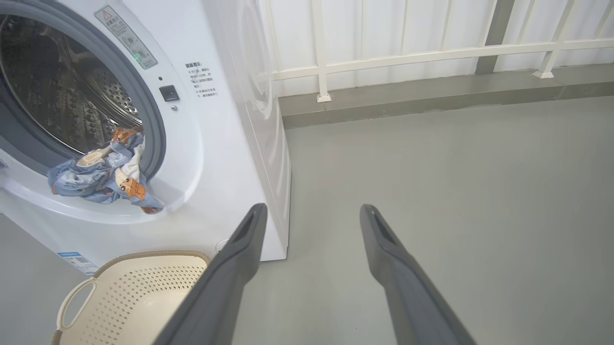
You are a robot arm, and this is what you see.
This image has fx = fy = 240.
Tell me the distance from the camera to the surface at <58, 115>.
0.558 meters
As seen in the photo, which lies farther from the camera: the surface at <179, 59> or the surface at <76, 132>?
the surface at <76, 132>
how far away is the surface at <379, 115> from the camera in this shot
1.178 meters
distance from camera to the surface at <405, 99>?
1.134 meters
Could you estimate how far the surface at <169, 213> is from the camera?
0.491 meters
Depth of the surface at <474, 235> from the viewer?
0.627 meters
